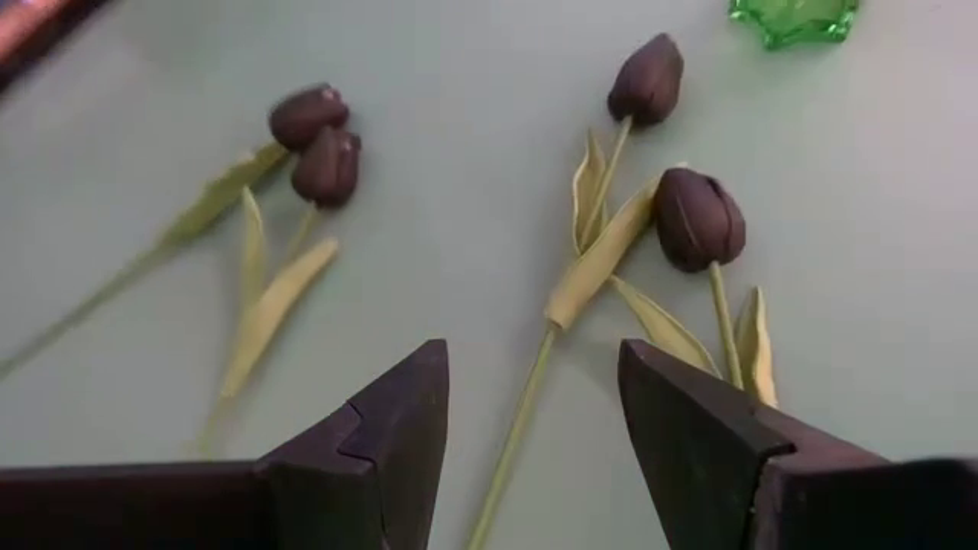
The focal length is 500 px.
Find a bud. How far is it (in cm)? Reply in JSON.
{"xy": [644, 97], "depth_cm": 23.1}
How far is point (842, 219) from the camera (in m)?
0.212
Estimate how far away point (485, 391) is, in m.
0.226
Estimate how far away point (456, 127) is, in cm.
28.7
